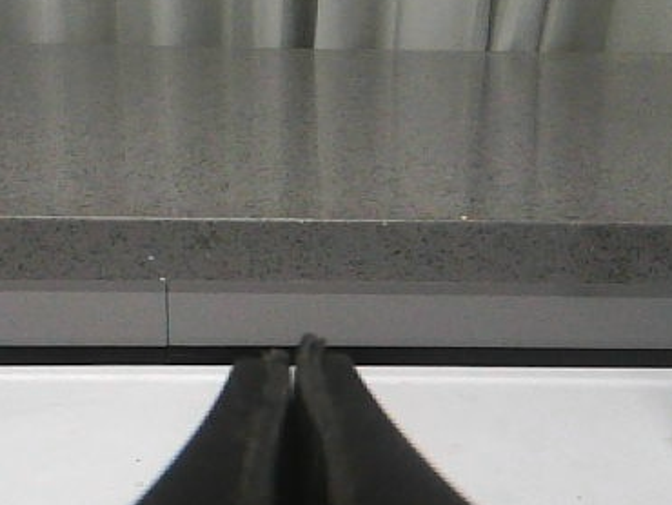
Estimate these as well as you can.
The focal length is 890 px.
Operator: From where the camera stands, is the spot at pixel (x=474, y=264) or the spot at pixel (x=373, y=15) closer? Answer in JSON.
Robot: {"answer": "spot at pixel (x=474, y=264)"}
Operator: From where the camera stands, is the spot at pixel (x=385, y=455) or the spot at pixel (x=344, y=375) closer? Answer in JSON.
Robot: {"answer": "spot at pixel (x=385, y=455)"}
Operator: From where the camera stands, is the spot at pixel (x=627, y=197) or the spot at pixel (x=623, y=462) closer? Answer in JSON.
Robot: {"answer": "spot at pixel (x=623, y=462)"}
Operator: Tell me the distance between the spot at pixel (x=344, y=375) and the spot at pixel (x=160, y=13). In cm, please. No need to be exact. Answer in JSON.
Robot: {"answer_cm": 103}
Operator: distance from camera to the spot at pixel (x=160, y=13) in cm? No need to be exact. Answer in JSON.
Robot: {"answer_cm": 108}
